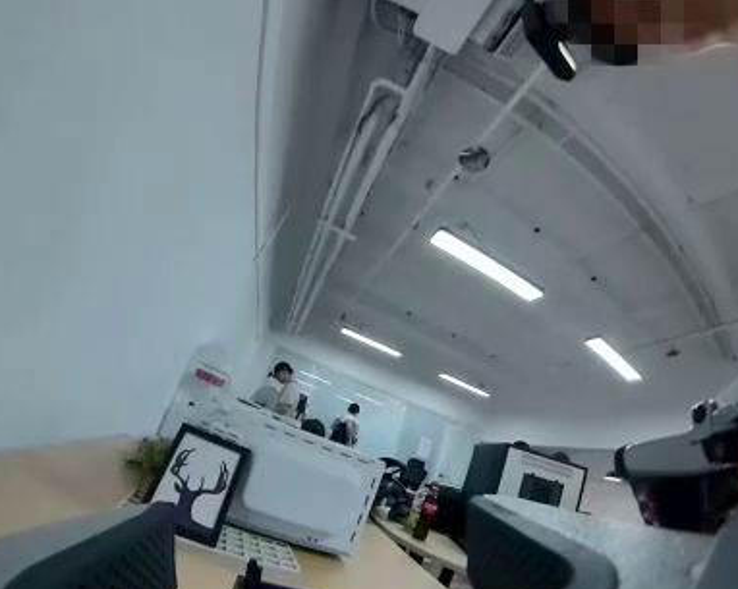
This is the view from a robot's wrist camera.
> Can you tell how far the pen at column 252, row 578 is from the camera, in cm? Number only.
15.7
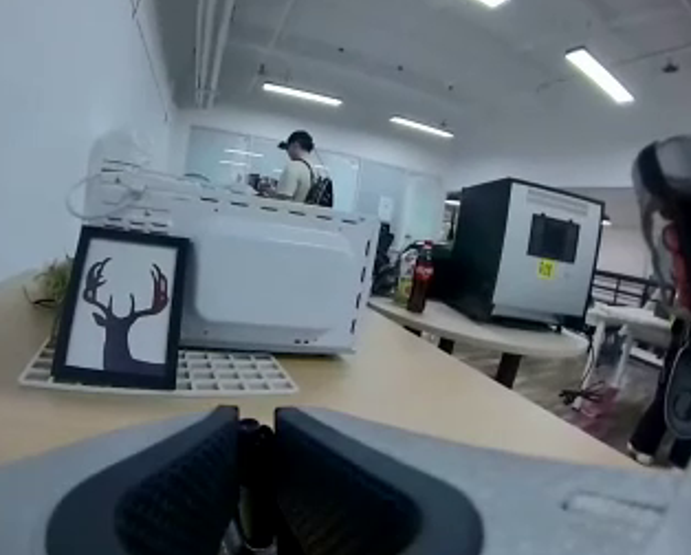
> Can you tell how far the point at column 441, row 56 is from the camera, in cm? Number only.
436.4
